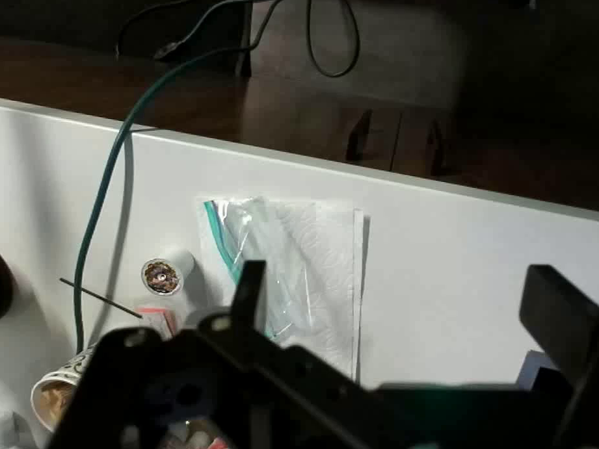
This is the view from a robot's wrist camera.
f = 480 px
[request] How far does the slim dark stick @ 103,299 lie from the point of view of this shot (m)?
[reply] Approximately 0.610 meters.
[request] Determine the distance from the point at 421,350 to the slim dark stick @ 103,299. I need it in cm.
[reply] Approximately 39.6 centimeters.
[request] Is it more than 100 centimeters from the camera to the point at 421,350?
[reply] No.
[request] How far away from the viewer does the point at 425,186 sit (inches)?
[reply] Approximately 18.2 inches.
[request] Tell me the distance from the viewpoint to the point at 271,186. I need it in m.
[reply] Approximately 0.497 meters.
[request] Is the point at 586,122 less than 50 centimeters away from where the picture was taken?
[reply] No.
